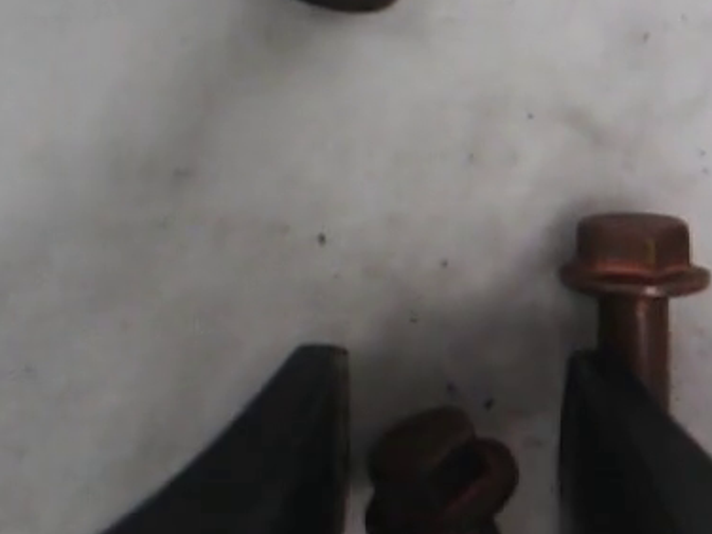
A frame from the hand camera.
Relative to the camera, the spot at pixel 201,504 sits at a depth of 3.3 inches.
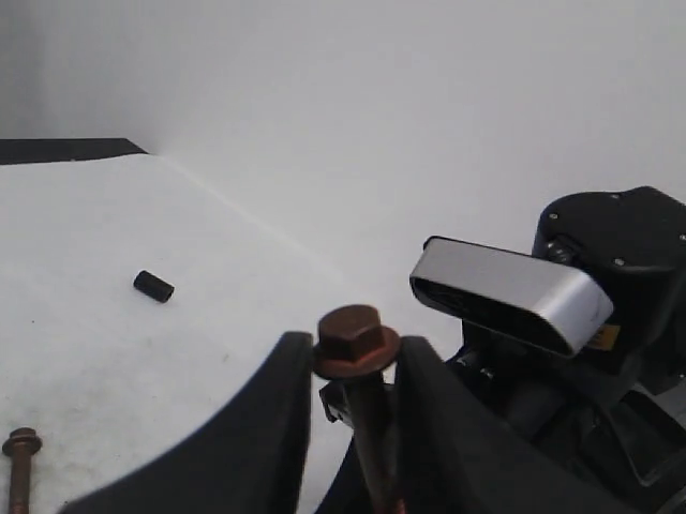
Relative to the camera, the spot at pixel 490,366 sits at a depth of 8.8 inches.
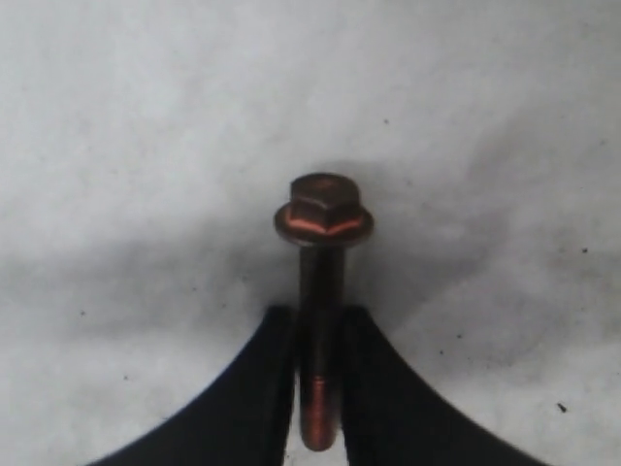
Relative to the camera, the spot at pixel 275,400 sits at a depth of 3.0 inches.
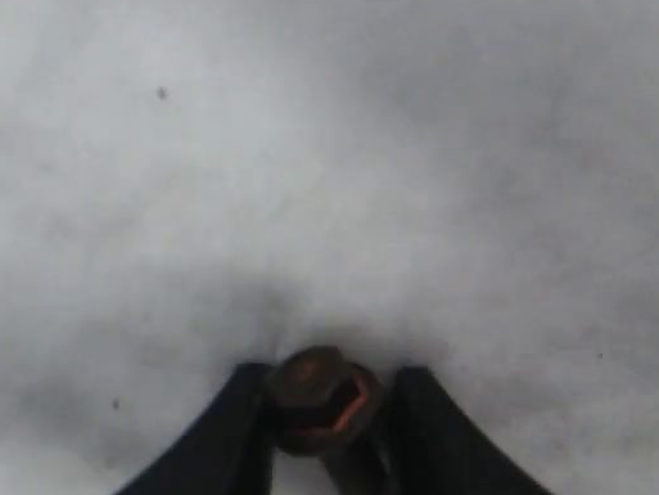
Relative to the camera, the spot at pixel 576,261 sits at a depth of 4.2 inches.
